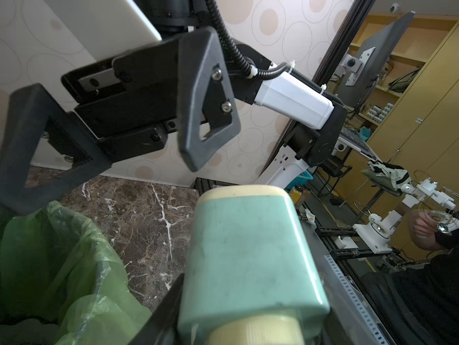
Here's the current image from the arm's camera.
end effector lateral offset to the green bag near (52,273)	Left by 23.9 centimeters.
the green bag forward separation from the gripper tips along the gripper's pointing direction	9.1 centimeters.
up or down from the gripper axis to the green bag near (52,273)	Down.
